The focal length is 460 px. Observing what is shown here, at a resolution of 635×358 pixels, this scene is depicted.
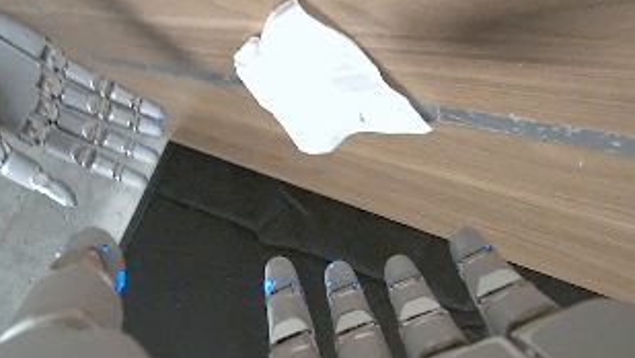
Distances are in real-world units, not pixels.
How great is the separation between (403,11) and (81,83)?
0.972ft

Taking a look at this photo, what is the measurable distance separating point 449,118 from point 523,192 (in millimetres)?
93

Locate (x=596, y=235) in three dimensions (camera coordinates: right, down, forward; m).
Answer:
(0.225, 0.044, 0.378)

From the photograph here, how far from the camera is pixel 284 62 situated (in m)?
0.375

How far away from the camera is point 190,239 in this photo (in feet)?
2.865

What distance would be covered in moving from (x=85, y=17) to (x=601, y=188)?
0.588 meters

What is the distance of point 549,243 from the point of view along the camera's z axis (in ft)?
1.425

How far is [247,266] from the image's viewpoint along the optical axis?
757mm

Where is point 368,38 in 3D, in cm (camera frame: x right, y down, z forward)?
(3.3, -8.3, 32.5)

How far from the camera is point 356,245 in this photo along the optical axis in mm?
657

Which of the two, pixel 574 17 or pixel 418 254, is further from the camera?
pixel 418 254

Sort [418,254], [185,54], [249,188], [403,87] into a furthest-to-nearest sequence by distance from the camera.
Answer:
[249,188], [418,254], [185,54], [403,87]

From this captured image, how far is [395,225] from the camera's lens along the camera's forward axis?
2.086ft

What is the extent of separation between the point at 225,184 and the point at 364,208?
0.341 meters

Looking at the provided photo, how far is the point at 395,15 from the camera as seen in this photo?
0.964 feet

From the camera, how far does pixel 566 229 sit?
39.9cm

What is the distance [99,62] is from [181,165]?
295mm

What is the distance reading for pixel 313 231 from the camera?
0.715 m

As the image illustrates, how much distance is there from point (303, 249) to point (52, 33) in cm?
49.6

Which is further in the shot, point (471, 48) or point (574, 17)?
point (471, 48)

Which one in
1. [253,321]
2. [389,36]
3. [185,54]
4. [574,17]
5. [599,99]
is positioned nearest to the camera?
[574,17]

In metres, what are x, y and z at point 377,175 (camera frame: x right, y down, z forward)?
(0.066, 0.000, 0.524)

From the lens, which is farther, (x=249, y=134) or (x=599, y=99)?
(x=249, y=134)
